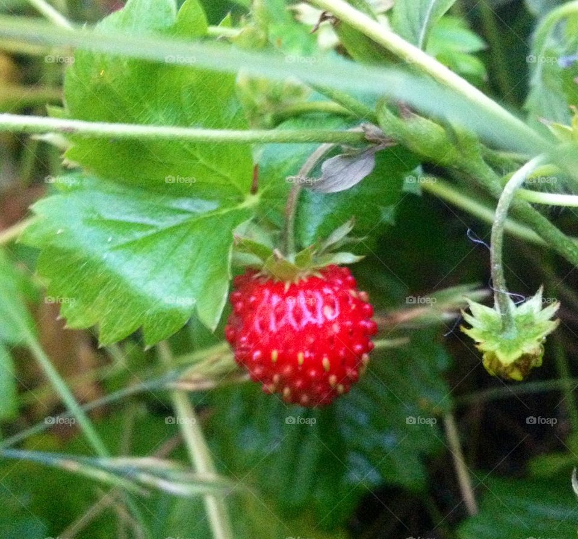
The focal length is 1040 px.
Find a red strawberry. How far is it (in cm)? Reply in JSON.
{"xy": [302, 333], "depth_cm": 9.6}
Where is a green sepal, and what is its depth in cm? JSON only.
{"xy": [299, 259], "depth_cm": 9.7}
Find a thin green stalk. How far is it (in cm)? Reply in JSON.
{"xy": [498, 243], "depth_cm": 8.6}
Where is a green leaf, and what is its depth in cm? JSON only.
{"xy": [336, 434], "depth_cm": 12.5}
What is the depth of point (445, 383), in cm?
12.3
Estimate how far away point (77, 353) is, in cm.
14.6
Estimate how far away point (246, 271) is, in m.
0.100
